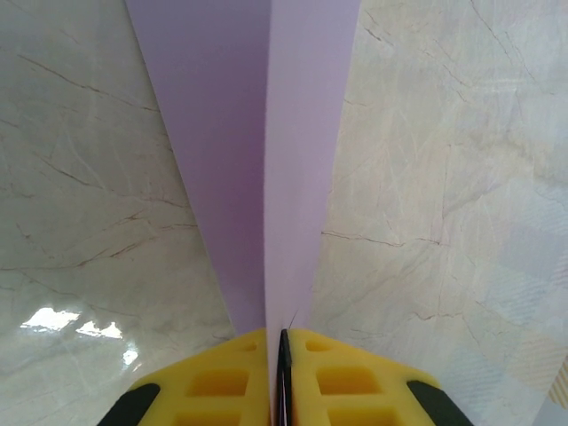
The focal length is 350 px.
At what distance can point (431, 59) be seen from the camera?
0.16 meters

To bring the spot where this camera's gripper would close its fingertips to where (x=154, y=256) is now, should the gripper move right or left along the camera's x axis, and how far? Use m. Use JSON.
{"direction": "left", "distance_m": 0.040}

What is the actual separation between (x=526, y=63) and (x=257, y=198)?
195mm

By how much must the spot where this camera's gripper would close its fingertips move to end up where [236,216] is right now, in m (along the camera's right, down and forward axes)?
(-0.015, -0.035, 0.028)

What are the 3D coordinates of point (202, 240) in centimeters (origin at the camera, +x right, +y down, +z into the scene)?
(-2.6, 0.9, 11.7)

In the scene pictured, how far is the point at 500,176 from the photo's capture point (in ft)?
0.74

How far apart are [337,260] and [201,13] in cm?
11.0

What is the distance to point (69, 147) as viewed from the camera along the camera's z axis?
0.09 metres

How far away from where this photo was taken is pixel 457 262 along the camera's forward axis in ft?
0.74

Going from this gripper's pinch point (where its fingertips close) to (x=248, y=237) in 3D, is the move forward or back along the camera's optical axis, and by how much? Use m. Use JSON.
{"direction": "forward", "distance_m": 0.033}

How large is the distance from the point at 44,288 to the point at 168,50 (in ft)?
0.24

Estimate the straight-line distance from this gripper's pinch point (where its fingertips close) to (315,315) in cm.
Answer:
7.1

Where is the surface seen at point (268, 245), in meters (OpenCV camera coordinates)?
(-0.004, 0.012, 0.132)

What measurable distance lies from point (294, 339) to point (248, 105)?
7.2 cm

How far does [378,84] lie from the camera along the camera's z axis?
0.467 feet

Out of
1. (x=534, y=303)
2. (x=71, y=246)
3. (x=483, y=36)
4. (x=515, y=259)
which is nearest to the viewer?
(x=71, y=246)

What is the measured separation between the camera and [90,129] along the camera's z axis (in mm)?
90

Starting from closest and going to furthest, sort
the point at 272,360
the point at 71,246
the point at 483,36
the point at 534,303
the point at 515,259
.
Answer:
the point at 272,360 → the point at 71,246 → the point at 483,36 → the point at 515,259 → the point at 534,303

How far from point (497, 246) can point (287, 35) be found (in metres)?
0.23

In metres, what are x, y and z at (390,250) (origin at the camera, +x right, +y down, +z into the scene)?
(0.058, 0.019, 0.180)

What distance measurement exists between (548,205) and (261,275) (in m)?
0.28

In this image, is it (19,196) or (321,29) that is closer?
(19,196)

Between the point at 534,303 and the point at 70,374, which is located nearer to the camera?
the point at 70,374

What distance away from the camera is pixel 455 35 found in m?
0.16

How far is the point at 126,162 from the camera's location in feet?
0.32

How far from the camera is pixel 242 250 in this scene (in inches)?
4.96
